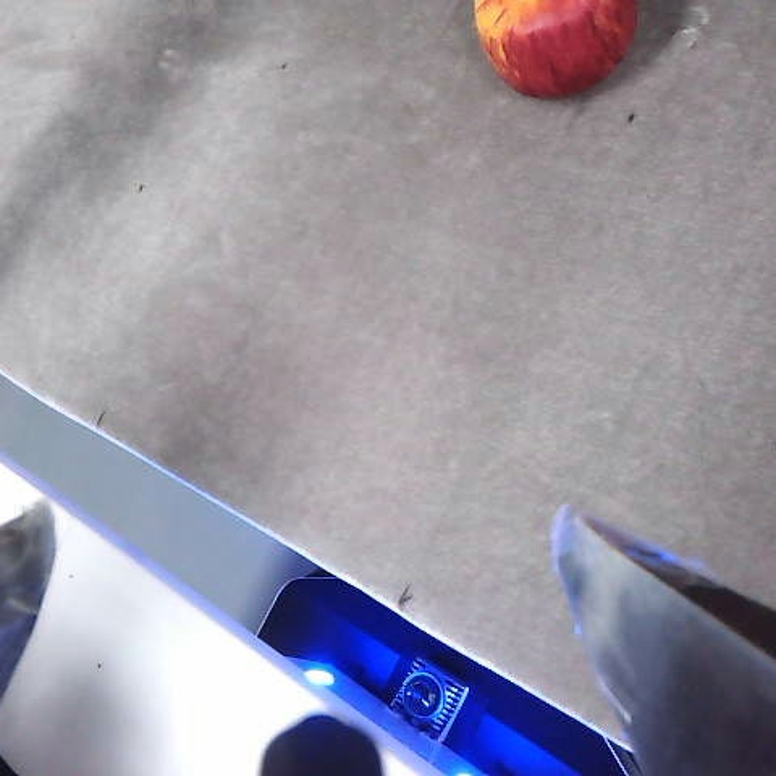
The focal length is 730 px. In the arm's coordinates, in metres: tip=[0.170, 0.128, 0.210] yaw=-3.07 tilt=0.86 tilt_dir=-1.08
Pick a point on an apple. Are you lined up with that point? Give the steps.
Apple: at (550, 47)
Where the gripper would land if lowered vertically: (511, 623)
Offset right in the picture ≈ 0.050 m
Offset up in the picture ≈ 0.234 m
Picture right, in the arm's axes = (cos(yaw), sin(yaw)) = (cos(-3.07), sin(-3.07)) = (-0.997, -0.072)
Picture up, in the arm's axes = (-sin(yaw), cos(yaw)) = (0.072, -0.997)
Move = offset right × picture right + offset up × picture up = 0.050 × (-0.997, -0.072) + 0.234 × (0.072, -0.997) = (-0.033, -0.237) m
Goal = tip + move = (0.170, 0.128) + (-0.033, -0.237) = (0.137, -0.109) m
Distance to move = √((-0.033)² + (-0.237)²) = 0.239 m
Lined up (within 0.02 m)? 0.239 ≥ 0.02, so no
